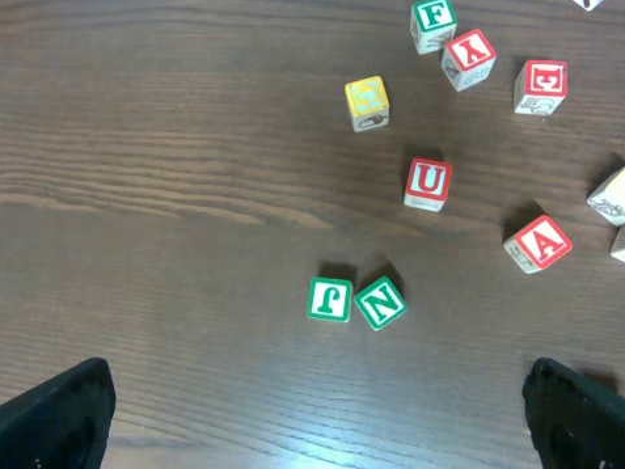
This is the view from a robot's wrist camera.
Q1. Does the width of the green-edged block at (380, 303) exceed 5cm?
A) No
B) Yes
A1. A

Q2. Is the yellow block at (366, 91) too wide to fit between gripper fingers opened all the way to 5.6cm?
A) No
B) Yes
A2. A

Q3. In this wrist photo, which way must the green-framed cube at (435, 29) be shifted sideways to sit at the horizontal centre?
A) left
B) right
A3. A

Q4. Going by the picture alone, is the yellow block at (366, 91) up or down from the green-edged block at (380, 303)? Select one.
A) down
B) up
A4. B

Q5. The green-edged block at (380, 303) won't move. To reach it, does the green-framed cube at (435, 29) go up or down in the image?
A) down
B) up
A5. A

